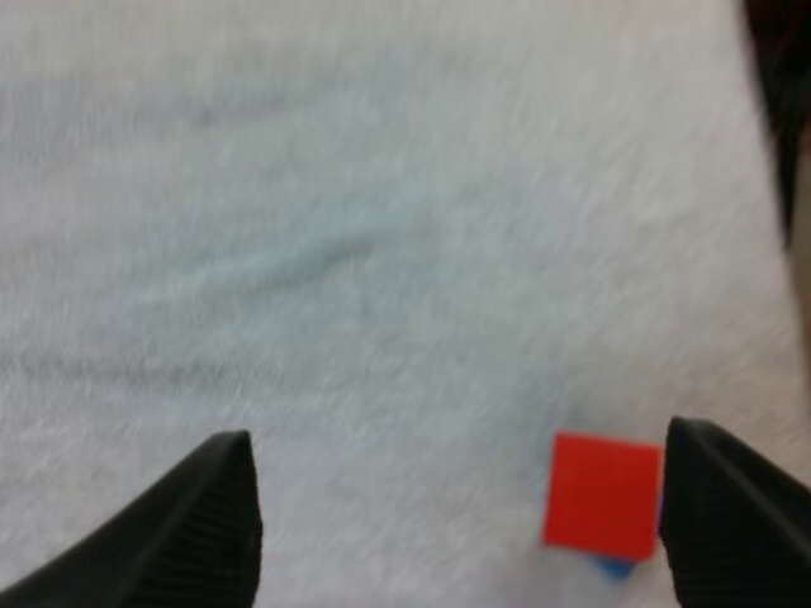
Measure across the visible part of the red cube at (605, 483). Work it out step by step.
True size ≈ 4.2 cm
Opposite edges: (596, 554), (611, 439)
Size in the image = √((611 − 596)² + (554 − 439)²) = 116 px
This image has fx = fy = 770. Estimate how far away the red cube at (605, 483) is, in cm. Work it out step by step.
Depth = focal length × true size ÷ size in the image = 770 × 4.2 ÷ 116 = 27.9 cm
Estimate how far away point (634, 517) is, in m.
0.283
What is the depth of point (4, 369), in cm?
41.0
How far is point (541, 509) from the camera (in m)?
0.361
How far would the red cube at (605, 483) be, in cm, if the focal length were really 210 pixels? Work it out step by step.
Depth = focal length × true size ÷ size in the image = 210 × 4.2 ÷ 116 = 7.6 cm
